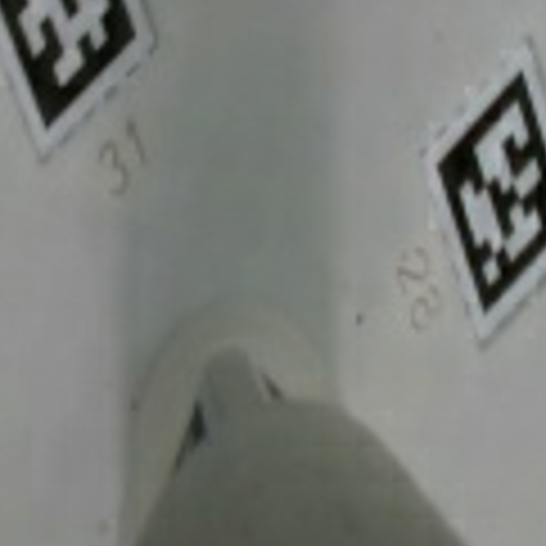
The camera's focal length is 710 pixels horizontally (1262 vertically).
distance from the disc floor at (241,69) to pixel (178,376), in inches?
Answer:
1.4 in
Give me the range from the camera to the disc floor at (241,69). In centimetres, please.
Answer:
13.7 cm
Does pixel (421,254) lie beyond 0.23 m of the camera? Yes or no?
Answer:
no
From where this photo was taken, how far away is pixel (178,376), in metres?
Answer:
0.138 m
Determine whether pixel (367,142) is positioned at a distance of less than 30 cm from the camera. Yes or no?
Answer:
yes
